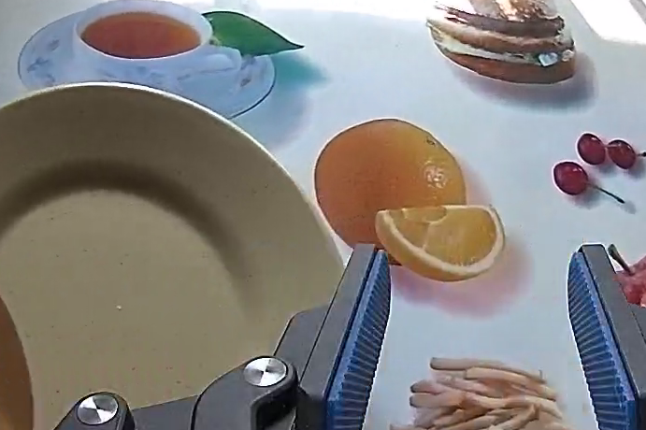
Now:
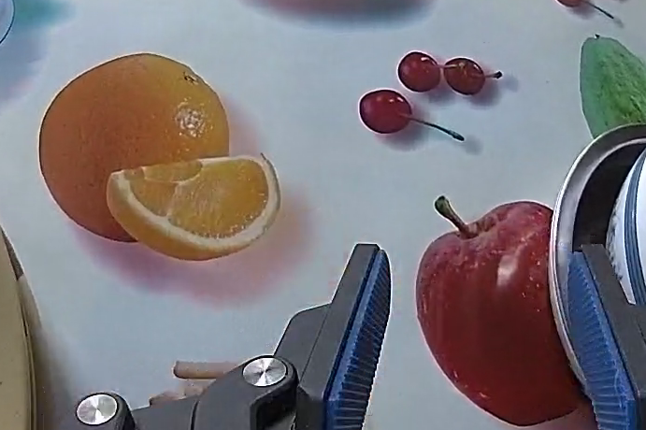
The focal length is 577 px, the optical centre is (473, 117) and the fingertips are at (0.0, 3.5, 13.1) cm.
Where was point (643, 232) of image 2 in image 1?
out of view
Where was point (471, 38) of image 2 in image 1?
[624, 124]
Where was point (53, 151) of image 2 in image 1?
[328, 189]
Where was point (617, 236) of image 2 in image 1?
out of view
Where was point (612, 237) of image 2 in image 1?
out of view
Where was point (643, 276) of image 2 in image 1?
out of view
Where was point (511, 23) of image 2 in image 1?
out of view
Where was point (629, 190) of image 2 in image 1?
out of view
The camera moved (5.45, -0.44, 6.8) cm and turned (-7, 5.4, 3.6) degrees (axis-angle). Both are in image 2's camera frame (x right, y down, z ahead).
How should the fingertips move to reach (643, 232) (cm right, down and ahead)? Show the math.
Match in image 1: out of view, so can't triangulate
Depth ≈ 15.3 cm
Right of the camera ≈ 4.7 cm
Down from the camera ≈ 3.2 cm
From the fingertips = (right, down, depth) − fingertips = (4.7, 3.2, 15.3) − (0.0, 3.5, 13.1) = (4.7, -0.3, 2.2) cm
If I closed now, would that point be between the fingertips? no
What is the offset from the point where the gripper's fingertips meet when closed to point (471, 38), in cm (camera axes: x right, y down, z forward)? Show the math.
Match in image 1: (624, 124)
Lens distortion: small
With the camera's turn undone = (624, 124) rotated by (7, -5.4, -3.6) degrees = (566, 46)
Parallax in x = 566 − 471 = 95 px
Pixels from centre = 566 − 473 = 93 px
Depth = (focal length × move right − pixels from centre × move ahead) / parallax = (577 × 5.45 − 93 × 6.8) / 95 = (3144.65 − 632.4) / 95 = 2512.25 / 95 = 26.4 cm
Right of the camera = (x − centre x) × depth / focal length = (471 − 473) × 26.4 / 577 = -0.1 cm
Down from the camera = (y − centre y) × depth / focal length = (38 − 117) × 26.4 / 577 = -3.6 cm
From the fingertips = (right, down, depth) − fingertips = (-0.1, -3.6, 26.4) − (0.0, 3.5, 13.1) = (-0.1, -7.1, 13.3) cm
If I closed now, would that point be between the fingertips? no
